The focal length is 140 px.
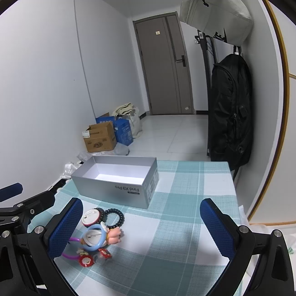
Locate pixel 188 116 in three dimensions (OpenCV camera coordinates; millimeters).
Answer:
(698, -560, 2333)

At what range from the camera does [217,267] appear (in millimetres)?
121

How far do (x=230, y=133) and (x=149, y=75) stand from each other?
2331 mm

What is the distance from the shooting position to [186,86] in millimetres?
2219

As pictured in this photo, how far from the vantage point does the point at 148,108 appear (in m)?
2.654

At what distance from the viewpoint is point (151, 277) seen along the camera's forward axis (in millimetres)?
129

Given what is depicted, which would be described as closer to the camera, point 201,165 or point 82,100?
point 201,165

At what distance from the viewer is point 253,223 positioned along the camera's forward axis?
39.0cm

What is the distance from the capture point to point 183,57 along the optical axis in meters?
1.981

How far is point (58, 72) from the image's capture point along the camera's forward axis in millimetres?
905

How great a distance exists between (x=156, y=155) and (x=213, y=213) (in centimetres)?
121.8

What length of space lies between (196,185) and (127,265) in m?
0.214

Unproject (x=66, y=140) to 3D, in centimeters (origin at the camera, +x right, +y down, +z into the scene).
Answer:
(-70.7, -7.9, 107.4)

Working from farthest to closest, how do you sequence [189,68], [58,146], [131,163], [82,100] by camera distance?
[189,68], [82,100], [58,146], [131,163]

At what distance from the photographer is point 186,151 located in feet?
4.182

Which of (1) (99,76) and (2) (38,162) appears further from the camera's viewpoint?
(1) (99,76)

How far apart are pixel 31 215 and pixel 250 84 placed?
0.591 meters

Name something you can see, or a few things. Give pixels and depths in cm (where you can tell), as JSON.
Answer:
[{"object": "open silver box", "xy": [115, 187], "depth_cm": 24.9}, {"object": "round white badge", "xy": [90, 216], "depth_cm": 23.1}, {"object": "black beaded bracelet", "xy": [114, 217]}, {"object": "light blue ring", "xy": [94, 237]}]
